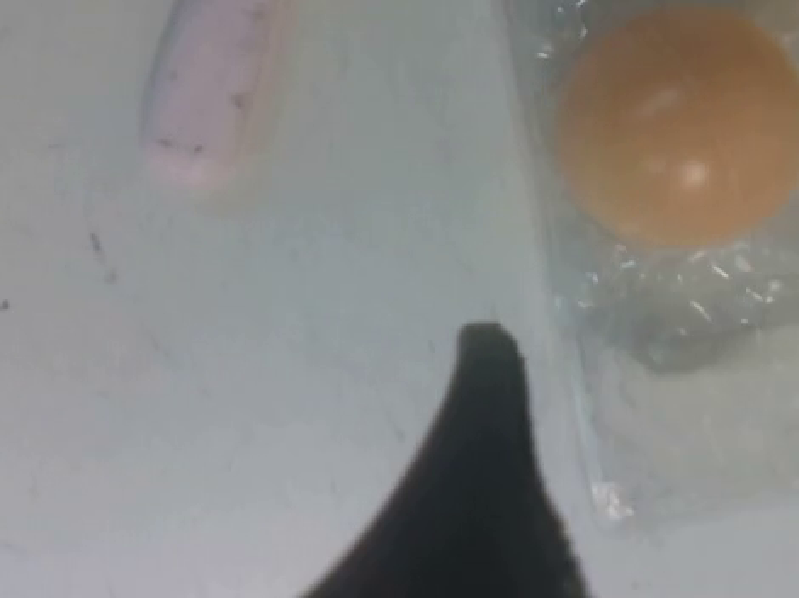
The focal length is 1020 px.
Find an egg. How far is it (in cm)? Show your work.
Location: (685, 114)
Opposite edges: (683, 7), (683, 245)
Apparent size = 245 - 7 = 238 px
Actual size ≈ 4.3 cm
Distance = focal length * actual size / apparent size = 1020 * 4.3 / 238 = 18.4 cm
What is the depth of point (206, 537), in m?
0.23
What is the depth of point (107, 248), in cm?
22.7
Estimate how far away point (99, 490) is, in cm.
23.2
